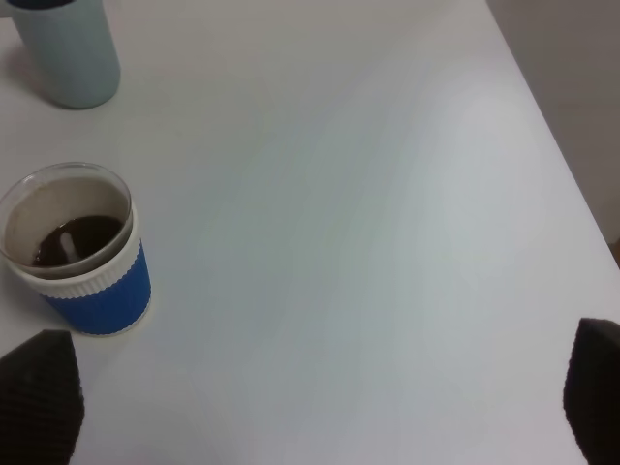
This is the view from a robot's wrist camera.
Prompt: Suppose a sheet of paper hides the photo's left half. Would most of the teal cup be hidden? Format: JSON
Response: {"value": "yes"}

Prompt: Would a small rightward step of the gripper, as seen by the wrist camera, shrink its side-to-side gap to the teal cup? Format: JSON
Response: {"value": "no"}

